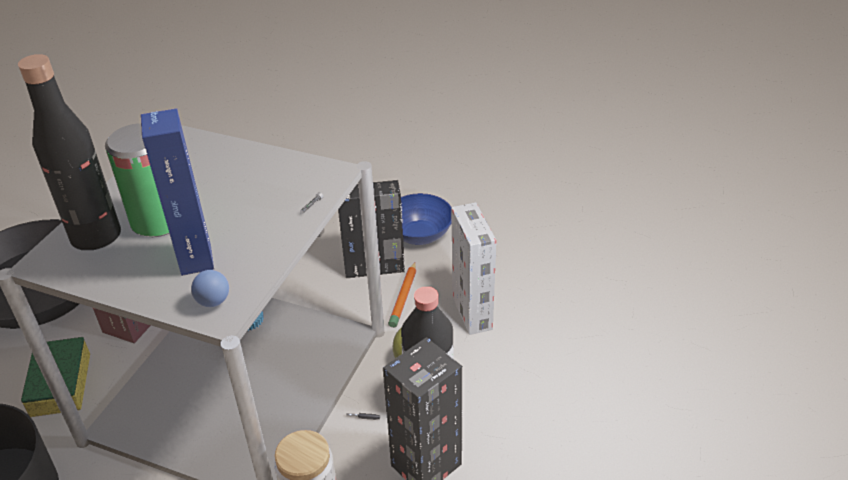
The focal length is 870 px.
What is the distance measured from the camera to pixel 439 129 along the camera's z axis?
5.745 ft

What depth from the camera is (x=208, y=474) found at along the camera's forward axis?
1.133 meters

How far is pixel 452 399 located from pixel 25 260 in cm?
52.4

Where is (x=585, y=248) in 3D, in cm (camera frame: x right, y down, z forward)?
(27.3, 1.4, 146.7)

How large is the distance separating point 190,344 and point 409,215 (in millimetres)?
442

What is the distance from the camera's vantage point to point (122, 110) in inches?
72.27

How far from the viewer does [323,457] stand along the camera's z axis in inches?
39.11

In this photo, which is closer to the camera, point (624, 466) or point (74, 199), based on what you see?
point (74, 199)

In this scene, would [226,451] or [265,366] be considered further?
[265,366]

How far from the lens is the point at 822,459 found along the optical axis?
1.141 meters

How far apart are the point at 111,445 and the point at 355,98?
933 millimetres

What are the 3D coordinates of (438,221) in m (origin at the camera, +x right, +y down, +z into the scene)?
(0.025, -0.032, 1.515)

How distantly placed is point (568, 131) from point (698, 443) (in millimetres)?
756

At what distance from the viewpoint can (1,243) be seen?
1.470 metres

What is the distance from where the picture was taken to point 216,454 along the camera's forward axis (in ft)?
3.793

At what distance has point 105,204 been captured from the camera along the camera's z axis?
3.256 feet

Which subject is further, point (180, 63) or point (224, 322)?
point (180, 63)

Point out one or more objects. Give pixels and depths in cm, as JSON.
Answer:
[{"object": "box", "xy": [424, 412], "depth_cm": 100.9}]
